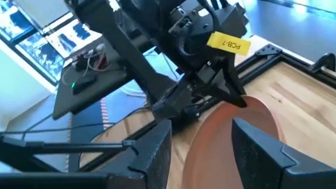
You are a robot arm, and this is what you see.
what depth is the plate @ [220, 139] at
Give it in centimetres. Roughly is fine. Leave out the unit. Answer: 31
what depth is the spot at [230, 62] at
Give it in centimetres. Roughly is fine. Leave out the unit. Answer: 27
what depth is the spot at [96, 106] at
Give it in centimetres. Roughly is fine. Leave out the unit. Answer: 92
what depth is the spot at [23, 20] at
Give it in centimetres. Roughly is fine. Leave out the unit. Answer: 276
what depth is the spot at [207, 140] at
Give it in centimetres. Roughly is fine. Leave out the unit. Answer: 33
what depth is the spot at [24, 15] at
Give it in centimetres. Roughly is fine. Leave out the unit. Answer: 265
